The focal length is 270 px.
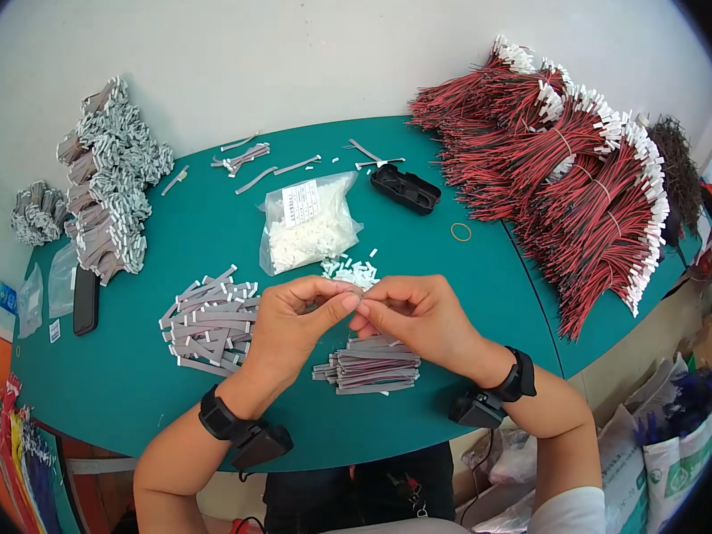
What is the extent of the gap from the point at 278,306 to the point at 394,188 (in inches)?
10.60

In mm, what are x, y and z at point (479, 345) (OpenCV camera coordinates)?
(109, 70, 218)

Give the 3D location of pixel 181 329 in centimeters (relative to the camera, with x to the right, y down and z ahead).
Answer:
(-21.8, 8.1, 28.7)

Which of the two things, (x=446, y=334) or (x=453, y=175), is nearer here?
(x=446, y=334)

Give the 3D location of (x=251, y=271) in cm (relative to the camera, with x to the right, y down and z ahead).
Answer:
(-14.2, 0.7, 35.4)

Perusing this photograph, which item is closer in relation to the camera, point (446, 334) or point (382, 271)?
point (446, 334)

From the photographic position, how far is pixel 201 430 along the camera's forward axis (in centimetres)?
18.9

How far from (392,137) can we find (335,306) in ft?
1.311

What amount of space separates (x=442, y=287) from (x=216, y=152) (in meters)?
0.517

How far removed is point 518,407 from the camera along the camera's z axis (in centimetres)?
22.9

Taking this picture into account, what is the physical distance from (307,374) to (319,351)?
0.100 feet

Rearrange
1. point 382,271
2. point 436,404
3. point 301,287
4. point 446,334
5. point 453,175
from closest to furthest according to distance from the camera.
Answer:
point 446,334
point 301,287
point 436,404
point 382,271
point 453,175

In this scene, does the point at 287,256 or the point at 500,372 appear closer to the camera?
the point at 500,372

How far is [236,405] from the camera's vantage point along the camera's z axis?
20.0 cm

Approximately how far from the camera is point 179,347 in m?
0.285

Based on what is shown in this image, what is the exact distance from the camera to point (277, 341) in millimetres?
213

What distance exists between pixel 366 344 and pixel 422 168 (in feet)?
1.023

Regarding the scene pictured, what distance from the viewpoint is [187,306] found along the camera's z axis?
30.8cm

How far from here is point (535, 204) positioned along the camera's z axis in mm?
349

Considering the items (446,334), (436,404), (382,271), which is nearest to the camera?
(446,334)

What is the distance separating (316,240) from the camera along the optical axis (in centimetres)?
33.5

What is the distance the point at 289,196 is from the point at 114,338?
1.145 feet

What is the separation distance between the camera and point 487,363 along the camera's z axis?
216 millimetres
